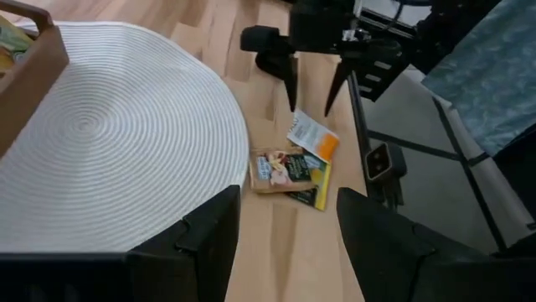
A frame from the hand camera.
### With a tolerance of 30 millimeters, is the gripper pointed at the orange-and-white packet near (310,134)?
no

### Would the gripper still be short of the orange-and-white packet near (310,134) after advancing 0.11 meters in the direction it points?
yes

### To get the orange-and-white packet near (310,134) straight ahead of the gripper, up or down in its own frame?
down

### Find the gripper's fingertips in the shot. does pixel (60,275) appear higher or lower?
lower

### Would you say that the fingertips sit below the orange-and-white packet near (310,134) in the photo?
yes

